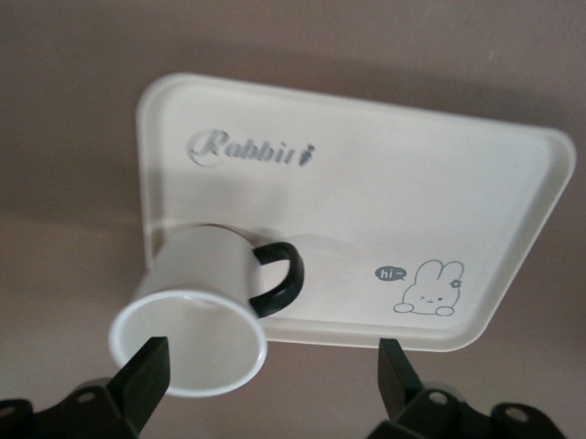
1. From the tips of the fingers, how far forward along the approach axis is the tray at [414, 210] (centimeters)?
12.0 centimeters
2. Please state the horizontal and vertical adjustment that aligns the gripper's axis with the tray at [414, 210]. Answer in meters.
0.103 meters to the right / 0.062 meters up
